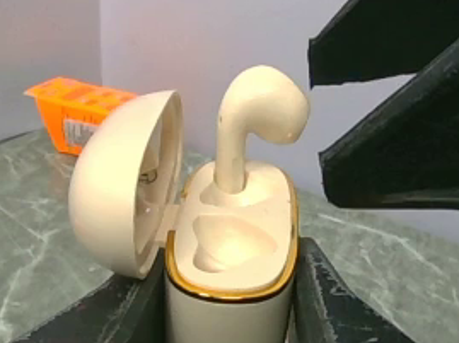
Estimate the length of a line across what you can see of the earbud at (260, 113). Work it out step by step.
True size ≈ 2.2 cm
Edge pixels: (217, 154), (293, 82)
Apparent size = √((293 - 217)² + (154 - 82)²) = 105 px
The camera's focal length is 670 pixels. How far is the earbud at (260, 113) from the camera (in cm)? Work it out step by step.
Depth = focal length × true size / apparent size = 670 × 2.2 / 105 = 14.0 cm
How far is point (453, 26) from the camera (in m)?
0.20
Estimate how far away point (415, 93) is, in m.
0.14
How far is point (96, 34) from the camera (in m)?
0.94
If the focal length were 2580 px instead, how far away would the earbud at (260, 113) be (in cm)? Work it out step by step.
Depth = focal length × true size / apparent size = 2580 × 2.2 / 105 = 54.1 cm
